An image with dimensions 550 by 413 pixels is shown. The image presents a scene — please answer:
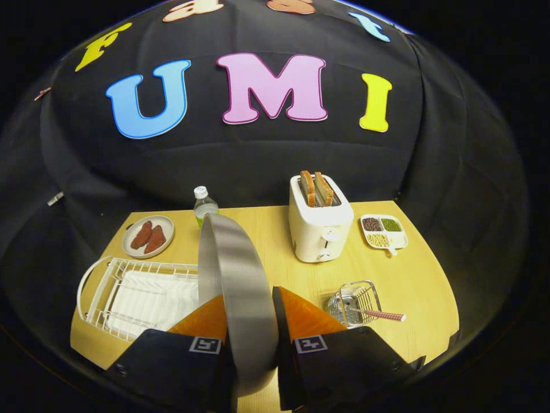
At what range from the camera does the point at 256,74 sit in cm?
41.9

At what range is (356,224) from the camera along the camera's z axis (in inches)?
21.77

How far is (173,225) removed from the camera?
1.672 ft

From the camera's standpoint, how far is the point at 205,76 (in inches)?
15.42

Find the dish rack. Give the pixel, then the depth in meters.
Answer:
[116, 286], 0.308 meters

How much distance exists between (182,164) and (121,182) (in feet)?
0.96

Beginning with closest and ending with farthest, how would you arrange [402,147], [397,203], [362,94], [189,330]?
[189,330] < [362,94] < [402,147] < [397,203]

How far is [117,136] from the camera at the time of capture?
0.43 metres

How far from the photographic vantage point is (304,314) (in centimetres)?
9.4

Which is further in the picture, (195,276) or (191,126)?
(191,126)

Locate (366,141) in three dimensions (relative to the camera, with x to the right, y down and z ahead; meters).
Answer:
(0.361, -0.290, 0.628)

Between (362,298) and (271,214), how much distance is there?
1.292 ft

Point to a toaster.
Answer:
(321, 224)

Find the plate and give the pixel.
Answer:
(236,286)

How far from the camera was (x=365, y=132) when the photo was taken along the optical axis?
23.78 inches

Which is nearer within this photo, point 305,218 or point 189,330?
point 189,330

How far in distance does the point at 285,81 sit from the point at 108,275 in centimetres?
78.1

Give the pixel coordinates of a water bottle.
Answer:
[203, 205]

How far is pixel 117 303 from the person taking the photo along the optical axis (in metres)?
0.27

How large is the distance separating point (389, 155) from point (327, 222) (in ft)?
1.96

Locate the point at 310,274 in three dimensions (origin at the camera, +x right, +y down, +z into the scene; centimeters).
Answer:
(8.5, 18.1, 40.9)
